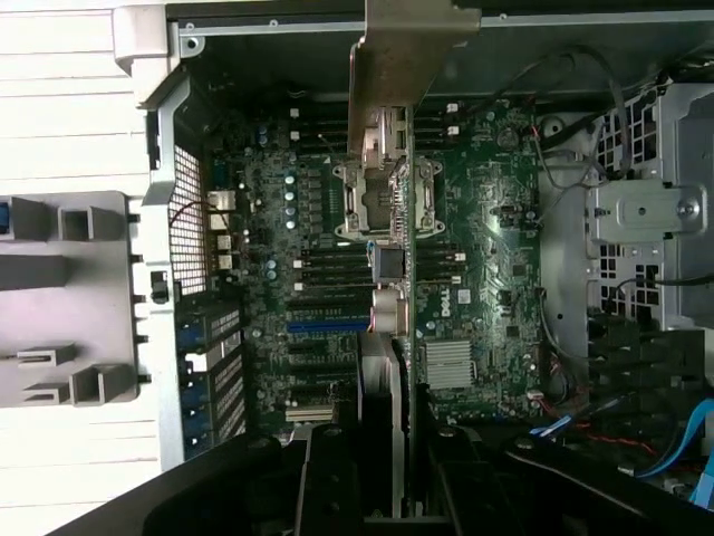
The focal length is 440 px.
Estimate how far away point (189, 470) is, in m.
0.088
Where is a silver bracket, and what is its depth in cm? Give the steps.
Position in the image: (628, 211)
Opposite edges: (647, 180), (647, 241)
Size in pixels = 241 - 180 = 61 px
Actual size ≈ 4.8 cm
Depth = focal length × actual size / size in pixels = 440 × 4.8 / 61 = 34.6 cm
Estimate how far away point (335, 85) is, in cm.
37.9
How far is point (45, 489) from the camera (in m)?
0.436
